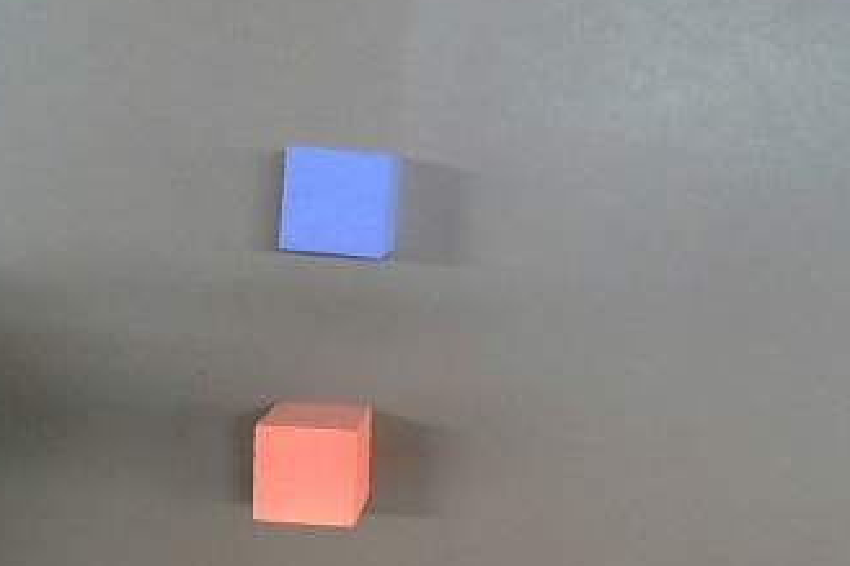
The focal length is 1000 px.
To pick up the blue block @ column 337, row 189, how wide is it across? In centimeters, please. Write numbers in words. Seven centimetres
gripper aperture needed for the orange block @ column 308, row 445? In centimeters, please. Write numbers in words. Seven centimetres
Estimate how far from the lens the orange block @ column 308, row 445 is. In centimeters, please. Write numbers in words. Sixty centimetres
